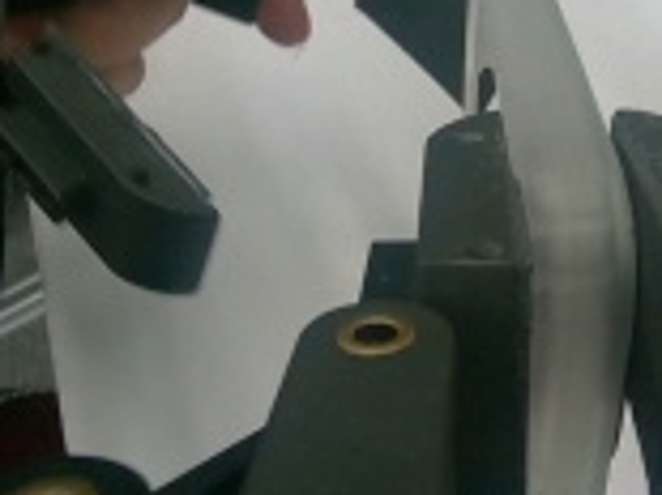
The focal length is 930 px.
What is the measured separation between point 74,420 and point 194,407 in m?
0.046

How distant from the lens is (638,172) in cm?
9.1

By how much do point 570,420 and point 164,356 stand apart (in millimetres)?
255

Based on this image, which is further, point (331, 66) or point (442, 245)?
point (331, 66)

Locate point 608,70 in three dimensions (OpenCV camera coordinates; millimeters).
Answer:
(103, -66, 331)

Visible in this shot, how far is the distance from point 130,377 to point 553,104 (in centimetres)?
25.4

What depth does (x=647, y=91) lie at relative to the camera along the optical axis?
317mm

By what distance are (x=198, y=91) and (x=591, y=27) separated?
176 mm

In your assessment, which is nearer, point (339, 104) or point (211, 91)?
point (339, 104)

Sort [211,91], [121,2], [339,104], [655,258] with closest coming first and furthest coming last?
1. [655,258]
2. [121,2]
3. [339,104]
4. [211,91]

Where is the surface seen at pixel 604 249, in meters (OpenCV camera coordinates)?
(0.026, 0.000, 0.087)

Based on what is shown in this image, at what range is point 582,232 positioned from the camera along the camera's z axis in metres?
0.087

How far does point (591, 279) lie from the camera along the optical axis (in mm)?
87

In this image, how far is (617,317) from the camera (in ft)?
0.286

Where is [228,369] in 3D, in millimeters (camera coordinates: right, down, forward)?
(-32, 40, 318)

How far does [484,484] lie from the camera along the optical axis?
0.082 m

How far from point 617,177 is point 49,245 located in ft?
1.106

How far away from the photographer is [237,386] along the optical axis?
312mm

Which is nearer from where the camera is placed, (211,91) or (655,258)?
(655,258)

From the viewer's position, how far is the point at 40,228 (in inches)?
16.11

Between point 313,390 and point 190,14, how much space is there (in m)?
0.421

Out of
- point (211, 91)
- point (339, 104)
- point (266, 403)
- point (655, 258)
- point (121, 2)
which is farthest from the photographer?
point (211, 91)

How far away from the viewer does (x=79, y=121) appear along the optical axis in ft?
0.469
